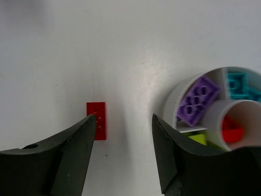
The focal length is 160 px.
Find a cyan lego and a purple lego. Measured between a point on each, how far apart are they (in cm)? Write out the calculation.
Cyan lego: pixel (238, 85), depth ~ 21.5 cm
Purple lego: pixel (198, 100), depth ~ 21.2 cm
Offset in the image plane ~ 6.0 cm
Depth offset = 21.5 - 21.2 = 0.3 cm
Total distance = sqrt(offset in the image plane**2 + depth offset**2) = sqrt(6.0**2 + 0.3**2) = 6.0 cm
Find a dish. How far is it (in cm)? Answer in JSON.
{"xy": [171, 102], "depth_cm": 22.3}
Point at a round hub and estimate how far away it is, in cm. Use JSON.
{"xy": [244, 108], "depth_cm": 18.9}
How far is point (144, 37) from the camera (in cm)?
29.1
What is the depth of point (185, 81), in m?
0.24
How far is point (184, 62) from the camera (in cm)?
29.2
